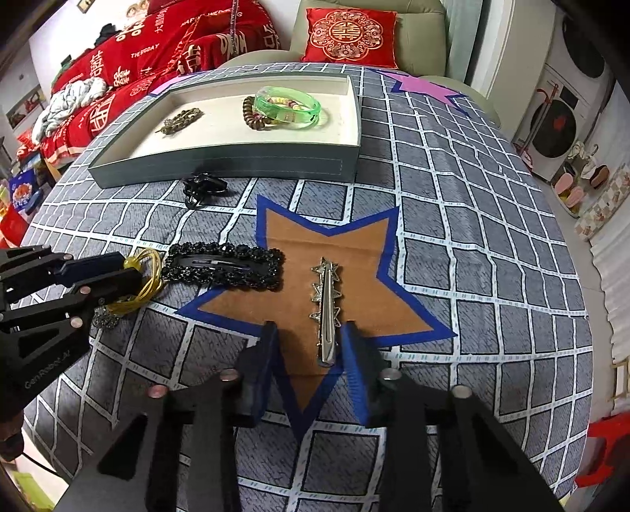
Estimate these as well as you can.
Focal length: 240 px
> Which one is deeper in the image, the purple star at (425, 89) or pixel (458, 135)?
the purple star at (425, 89)
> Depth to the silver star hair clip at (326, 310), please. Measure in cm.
roughly 12.9cm
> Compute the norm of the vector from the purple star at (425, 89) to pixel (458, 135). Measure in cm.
roughly 19.9cm
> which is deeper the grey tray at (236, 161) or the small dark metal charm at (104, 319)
the grey tray
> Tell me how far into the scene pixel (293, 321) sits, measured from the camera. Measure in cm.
roughly 13.1cm
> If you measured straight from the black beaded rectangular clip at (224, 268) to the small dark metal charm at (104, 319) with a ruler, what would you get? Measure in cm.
roughly 10.4cm
